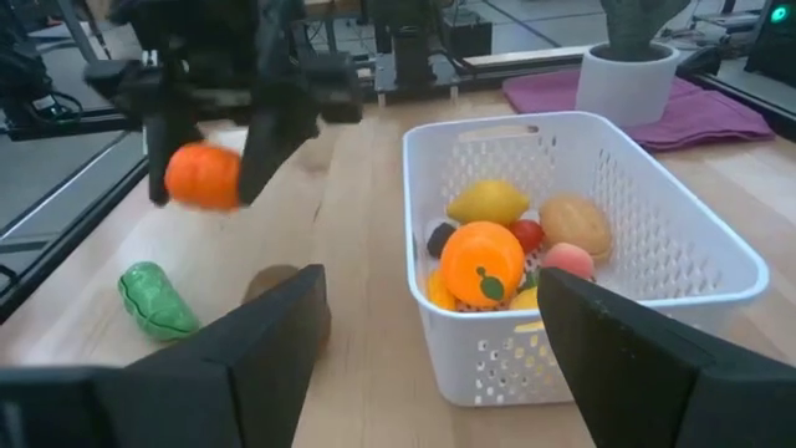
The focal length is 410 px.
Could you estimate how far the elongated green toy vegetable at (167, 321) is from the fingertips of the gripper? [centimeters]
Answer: About 22.8 centimeters straight-line.
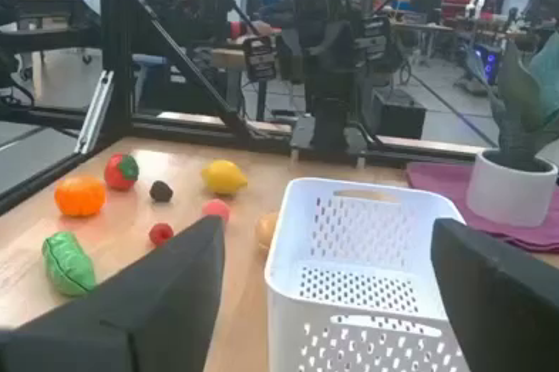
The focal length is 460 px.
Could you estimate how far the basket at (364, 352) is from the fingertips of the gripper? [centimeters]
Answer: About 19.4 centimeters straight-line.
